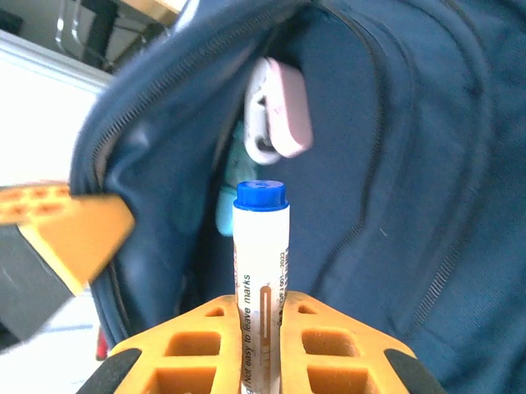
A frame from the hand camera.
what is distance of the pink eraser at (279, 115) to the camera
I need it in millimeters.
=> 201
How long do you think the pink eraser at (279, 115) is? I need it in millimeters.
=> 59
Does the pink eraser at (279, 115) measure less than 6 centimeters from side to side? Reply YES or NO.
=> YES.
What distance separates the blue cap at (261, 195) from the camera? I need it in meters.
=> 0.08
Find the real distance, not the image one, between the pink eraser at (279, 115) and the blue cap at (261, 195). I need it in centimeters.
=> 14
